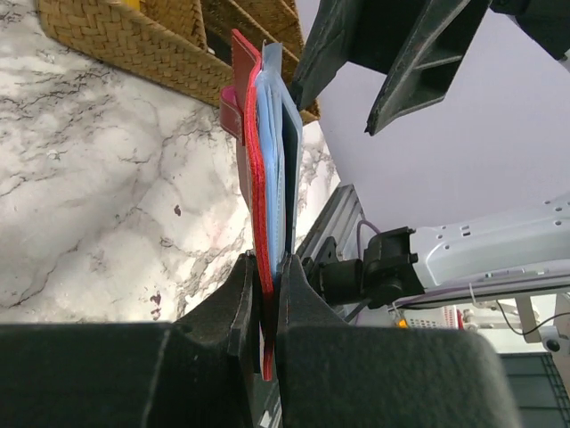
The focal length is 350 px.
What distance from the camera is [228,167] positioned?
38.7cm

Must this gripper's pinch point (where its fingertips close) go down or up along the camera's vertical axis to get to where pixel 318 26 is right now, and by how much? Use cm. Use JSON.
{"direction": "up", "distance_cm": 10.9}

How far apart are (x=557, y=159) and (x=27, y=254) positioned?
746mm

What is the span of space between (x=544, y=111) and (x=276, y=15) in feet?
1.527

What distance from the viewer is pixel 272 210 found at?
0.104 metres

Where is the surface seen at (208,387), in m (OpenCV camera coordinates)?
(-0.012, 0.025, 0.052)

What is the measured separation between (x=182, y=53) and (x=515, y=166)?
0.611m

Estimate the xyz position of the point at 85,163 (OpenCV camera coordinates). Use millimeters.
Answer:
(-140, -38, 239)

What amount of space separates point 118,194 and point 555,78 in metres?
0.656

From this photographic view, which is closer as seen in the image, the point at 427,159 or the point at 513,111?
the point at 513,111

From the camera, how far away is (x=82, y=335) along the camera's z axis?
3.3cm

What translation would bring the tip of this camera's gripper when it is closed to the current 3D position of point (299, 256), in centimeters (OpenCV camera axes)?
(2.3, 3.4, 33.8)

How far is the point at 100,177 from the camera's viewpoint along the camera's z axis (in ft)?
0.810

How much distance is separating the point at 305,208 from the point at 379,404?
51.5 cm

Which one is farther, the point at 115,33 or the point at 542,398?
the point at 542,398

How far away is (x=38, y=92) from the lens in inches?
8.73

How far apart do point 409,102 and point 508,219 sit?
0.934ft

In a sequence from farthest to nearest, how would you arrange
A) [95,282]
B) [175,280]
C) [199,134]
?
[199,134] > [175,280] > [95,282]

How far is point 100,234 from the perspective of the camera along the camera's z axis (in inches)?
9.34

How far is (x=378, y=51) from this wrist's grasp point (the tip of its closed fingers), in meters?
0.146

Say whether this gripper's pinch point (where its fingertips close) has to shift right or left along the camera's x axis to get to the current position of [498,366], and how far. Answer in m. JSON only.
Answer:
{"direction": "right", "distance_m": 0.026}

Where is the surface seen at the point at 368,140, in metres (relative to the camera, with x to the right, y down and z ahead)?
(0.163, -0.157, 0.706)

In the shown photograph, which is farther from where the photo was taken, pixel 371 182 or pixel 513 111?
pixel 371 182

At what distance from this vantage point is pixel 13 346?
0.104 feet

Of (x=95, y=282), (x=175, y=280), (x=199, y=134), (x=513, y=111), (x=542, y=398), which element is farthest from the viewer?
(x=542, y=398)

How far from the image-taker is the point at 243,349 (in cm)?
6.7

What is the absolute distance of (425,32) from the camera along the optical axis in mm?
153
